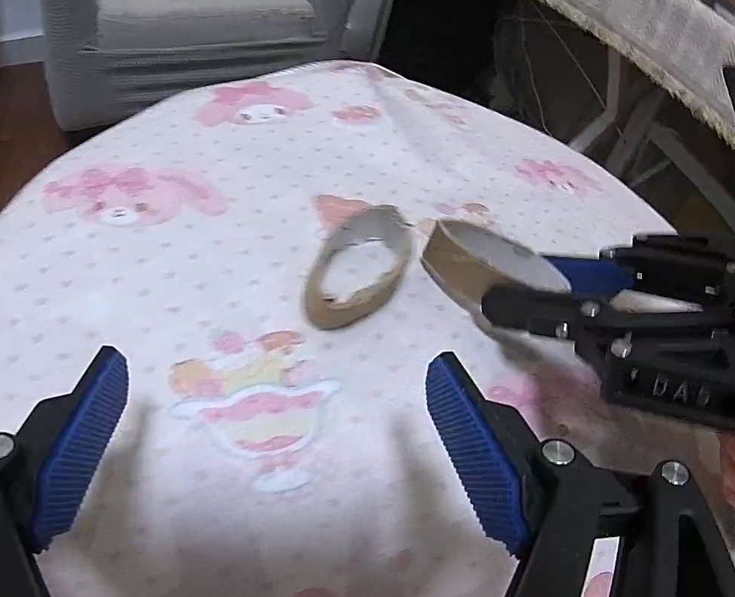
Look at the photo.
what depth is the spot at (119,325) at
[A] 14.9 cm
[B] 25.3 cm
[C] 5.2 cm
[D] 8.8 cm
[A]
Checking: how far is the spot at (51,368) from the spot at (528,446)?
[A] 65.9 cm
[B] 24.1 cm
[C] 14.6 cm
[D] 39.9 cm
[C]
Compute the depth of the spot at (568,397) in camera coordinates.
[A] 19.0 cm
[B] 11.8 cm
[A]
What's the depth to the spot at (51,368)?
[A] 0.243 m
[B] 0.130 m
[B]
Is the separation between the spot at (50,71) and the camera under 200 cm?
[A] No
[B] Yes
[B]
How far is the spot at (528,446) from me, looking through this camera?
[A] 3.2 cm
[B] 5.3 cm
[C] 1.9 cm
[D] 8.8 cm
[D]
